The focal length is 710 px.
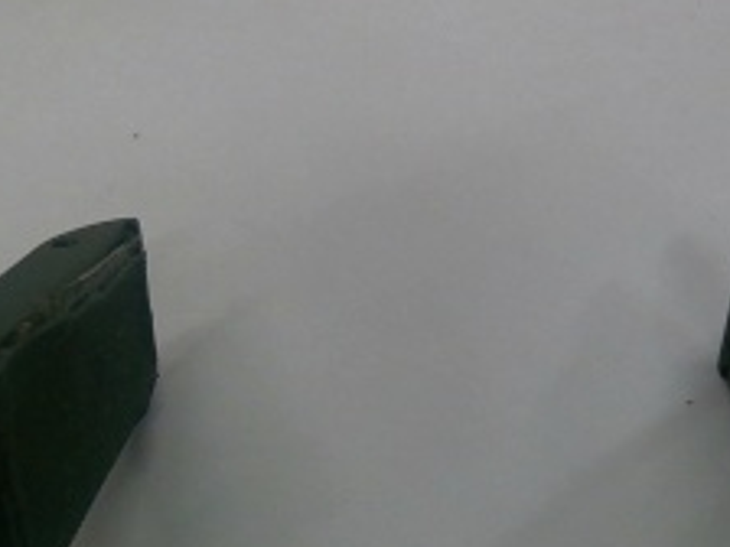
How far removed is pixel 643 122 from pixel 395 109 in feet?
0.151

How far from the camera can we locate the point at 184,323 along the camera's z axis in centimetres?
10.9

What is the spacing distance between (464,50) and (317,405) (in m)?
0.081

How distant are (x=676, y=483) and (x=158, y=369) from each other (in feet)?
0.244

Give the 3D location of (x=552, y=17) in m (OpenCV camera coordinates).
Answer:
(0.039, -0.054, 0.146)

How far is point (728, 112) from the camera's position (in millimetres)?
129

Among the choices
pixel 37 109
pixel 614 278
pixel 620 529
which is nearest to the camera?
pixel 620 529

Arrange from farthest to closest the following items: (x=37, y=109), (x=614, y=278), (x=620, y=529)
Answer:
(x=37, y=109) → (x=614, y=278) → (x=620, y=529)

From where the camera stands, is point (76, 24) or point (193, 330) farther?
point (76, 24)

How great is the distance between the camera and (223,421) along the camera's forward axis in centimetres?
10.0

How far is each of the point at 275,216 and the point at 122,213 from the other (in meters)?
0.026

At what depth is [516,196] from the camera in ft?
0.394

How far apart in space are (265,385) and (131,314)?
0.103ft

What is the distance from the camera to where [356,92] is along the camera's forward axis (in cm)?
13.6

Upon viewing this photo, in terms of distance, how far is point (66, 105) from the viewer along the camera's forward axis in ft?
0.451

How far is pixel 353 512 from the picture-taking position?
9.2 cm

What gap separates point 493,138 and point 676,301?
43 millimetres

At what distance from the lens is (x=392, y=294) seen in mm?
110

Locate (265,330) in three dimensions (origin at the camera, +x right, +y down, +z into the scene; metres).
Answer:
(-0.015, 0.009, 0.108)

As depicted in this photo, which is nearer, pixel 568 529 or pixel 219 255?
pixel 568 529

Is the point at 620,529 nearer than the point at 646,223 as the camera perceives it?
Yes

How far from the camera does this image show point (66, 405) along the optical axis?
6.4 cm

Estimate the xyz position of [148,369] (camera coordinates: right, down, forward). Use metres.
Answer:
(-0.029, 0.013, 0.094)
